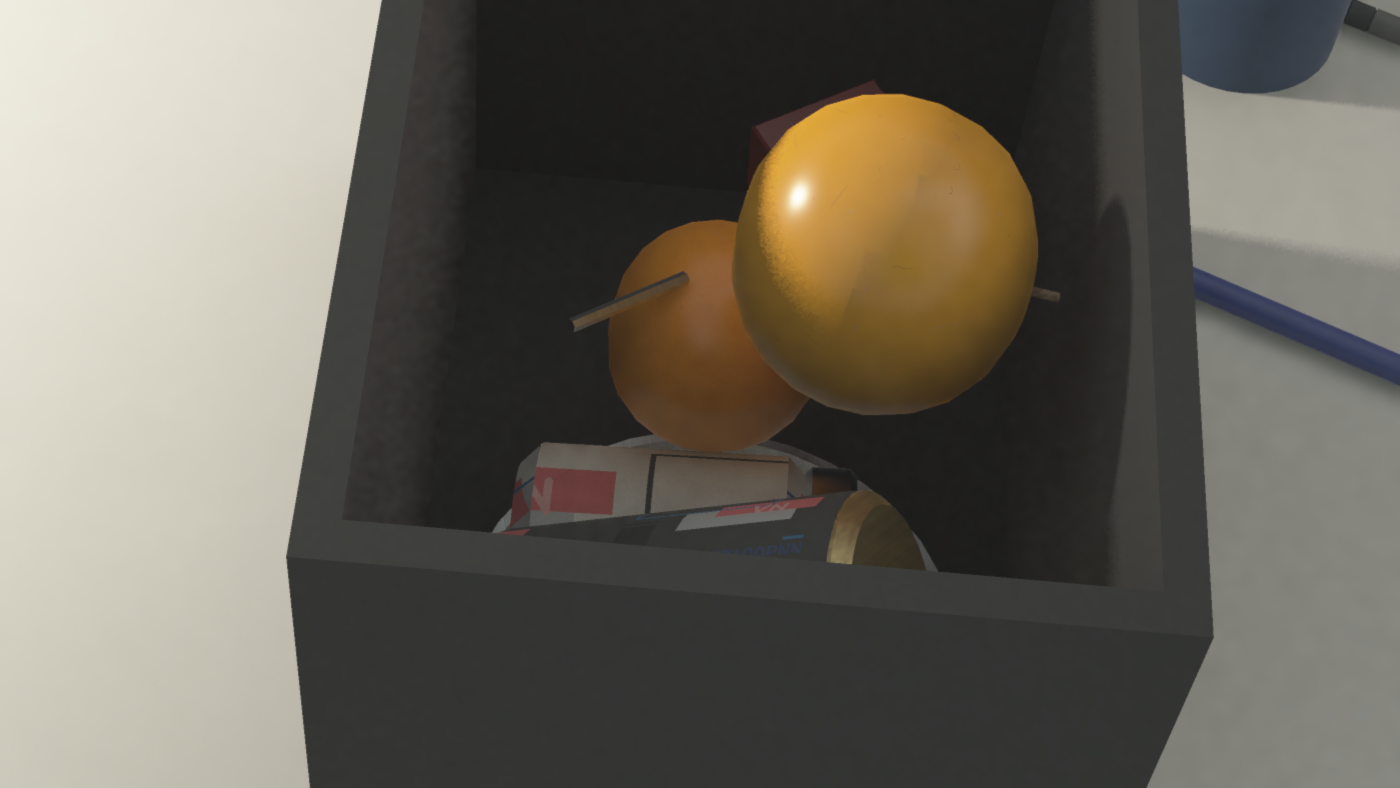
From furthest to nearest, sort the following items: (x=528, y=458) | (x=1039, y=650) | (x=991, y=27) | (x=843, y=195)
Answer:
(x=991, y=27) → (x=528, y=458) → (x=843, y=195) → (x=1039, y=650)

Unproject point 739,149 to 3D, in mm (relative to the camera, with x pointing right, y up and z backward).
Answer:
(13, 82, -914)

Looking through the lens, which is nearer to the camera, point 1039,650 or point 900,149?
point 1039,650

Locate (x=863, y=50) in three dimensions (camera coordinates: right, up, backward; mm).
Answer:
(52, 109, -871)

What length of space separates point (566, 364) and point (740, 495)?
134mm

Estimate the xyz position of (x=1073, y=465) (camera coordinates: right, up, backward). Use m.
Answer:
(0.100, -0.019, -0.733)

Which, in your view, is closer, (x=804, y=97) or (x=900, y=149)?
(x=900, y=149)

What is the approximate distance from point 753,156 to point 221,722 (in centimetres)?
22.8

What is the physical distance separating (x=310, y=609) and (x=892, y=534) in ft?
0.54

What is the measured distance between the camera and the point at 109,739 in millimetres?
801

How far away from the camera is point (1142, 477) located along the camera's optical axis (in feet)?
2.08

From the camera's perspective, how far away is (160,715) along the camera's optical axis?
80.7 cm

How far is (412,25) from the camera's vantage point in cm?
67.5

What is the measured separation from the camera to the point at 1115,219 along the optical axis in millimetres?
701

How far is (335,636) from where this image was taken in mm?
613

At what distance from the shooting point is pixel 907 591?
0.59 metres

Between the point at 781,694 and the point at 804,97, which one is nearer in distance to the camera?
the point at 781,694

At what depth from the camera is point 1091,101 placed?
75.7 cm

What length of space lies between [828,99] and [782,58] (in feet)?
0.31

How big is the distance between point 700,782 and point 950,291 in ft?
0.44

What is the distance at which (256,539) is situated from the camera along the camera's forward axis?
844mm

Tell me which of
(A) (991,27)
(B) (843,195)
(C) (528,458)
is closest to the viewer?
(B) (843,195)

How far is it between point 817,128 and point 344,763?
19.5 centimetres
